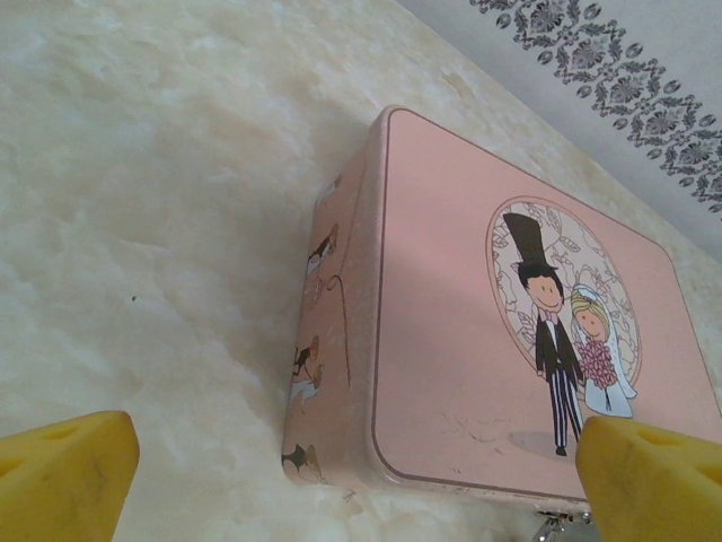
- How far is the spot at (x=499, y=101) located from the pink tin at (x=474, y=339) in centimetres? No need to be exact. Format: JSON
- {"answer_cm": 36}
- Which of these is closer to the viewer: the spot at (x=573, y=184) or the spot at (x=434, y=326)? Format: JSON
- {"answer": "spot at (x=434, y=326)"}
- What's the length of the vector from the spot at (x=433, y=283) to the spot at (x=434, y=326) in centimetres? No need to be exact. Format: JSON
- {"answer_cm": 2}
- The spot at (x=487, y=189) and the pink tin at (x=474, y=339): which one is nearer to the camera? Format: JSON
- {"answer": "pink tin at (x=474, y=339)"}
- Depth of the spot at (x=119, y=296) from the viewer in centimetres? No need to be exact. Format: JSON
- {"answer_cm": 20}
- Figure out whether the spot at (x=499, y=101) or the spot at (x=433, y=283) is nearer the camera. Format: JSON
- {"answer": "spot at (x=433, y=283)"}
- Estimate the distance between the camera and the spot at (x=308, y=180). [centimetres] No need to be exact. Format: JSON
- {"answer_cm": 29}
